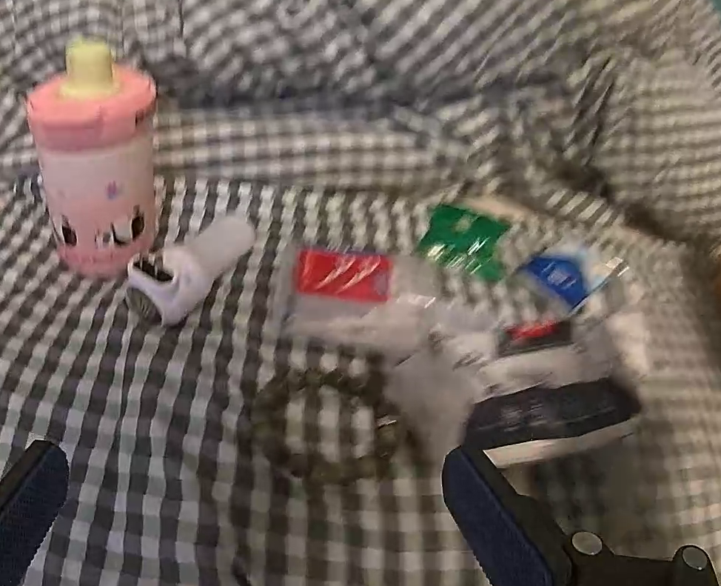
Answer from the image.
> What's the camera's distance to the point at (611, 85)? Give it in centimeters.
Roughly 34.8 centimeters
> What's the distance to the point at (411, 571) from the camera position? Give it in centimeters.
Roughly 18.3 centimeters
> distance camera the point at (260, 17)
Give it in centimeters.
Roughly 28.9 centimeters
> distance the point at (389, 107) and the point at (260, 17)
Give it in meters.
Roughly 0.134 meters
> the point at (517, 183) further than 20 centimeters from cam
Yes
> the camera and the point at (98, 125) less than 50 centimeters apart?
Yes
